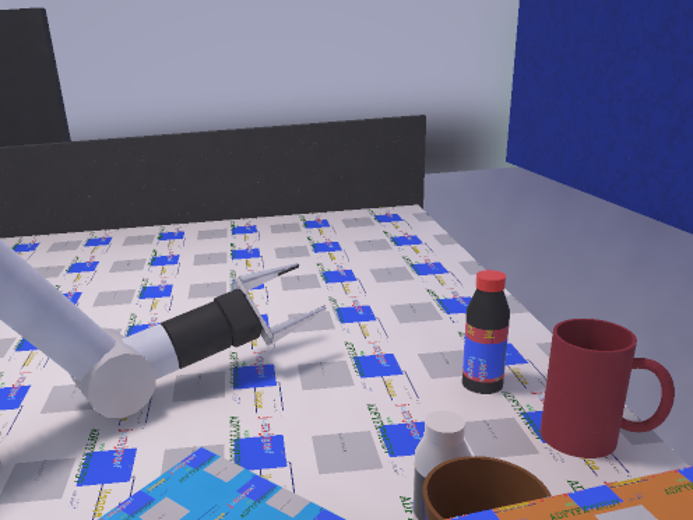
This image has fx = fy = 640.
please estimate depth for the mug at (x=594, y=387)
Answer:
Around 59 cm
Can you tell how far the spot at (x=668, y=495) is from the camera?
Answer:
Around 30 cm
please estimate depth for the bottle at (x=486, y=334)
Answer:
Around 69 cm
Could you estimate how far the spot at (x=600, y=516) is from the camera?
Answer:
Around 29 cm
